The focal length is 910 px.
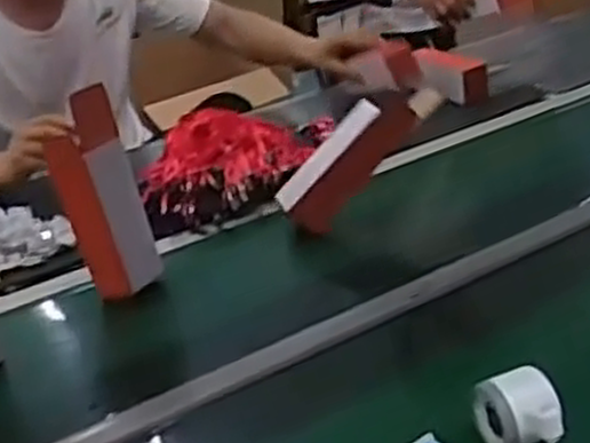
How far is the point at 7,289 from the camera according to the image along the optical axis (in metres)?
1.136

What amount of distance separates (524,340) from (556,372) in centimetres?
9.8

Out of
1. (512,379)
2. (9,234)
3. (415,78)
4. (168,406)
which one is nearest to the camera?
(512,379)

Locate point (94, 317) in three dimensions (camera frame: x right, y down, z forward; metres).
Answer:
(-0.236, 0.112, 1.099)

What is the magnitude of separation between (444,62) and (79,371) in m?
0.823

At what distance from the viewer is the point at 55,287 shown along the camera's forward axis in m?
1.099

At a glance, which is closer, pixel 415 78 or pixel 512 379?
pixel 512 379

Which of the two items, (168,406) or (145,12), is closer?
(168,406)

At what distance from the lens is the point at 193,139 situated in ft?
4.682

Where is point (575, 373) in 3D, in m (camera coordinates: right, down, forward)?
(0.604, 0.327, 1.948)

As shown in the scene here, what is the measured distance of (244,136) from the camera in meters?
1.389

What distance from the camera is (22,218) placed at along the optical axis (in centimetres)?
127.6

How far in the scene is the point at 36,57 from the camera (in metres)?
1.621

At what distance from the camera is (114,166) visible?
1.061 metres

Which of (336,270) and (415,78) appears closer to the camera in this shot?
(336,270)

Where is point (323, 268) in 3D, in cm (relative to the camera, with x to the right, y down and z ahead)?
(3.9, 6.3, 123.9)

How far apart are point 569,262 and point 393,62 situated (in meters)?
0.719

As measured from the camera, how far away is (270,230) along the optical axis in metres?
1.233

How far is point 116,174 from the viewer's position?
1.063 m

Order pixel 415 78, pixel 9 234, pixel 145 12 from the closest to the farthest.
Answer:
pixel 9 234 < pixel 415 78 < pixel 145 12

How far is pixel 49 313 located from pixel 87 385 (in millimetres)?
95

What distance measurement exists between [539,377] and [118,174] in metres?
0.560

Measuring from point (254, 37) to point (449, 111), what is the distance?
40.6 cm
